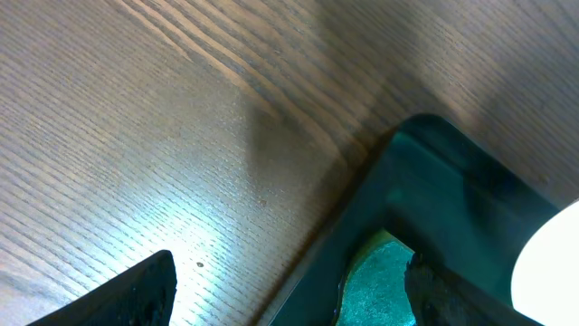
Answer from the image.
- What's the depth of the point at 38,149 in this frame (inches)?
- Approximately 7.6 in.
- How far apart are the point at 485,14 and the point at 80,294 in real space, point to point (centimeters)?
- About 36.9 cm.
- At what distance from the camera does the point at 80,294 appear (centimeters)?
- It's 19.8 cm away.
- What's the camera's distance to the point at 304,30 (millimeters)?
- The point at 304,30 sits about 217 mm away.
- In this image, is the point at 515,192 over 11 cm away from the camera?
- Yes
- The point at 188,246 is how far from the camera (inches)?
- Depth: 8.2 in.
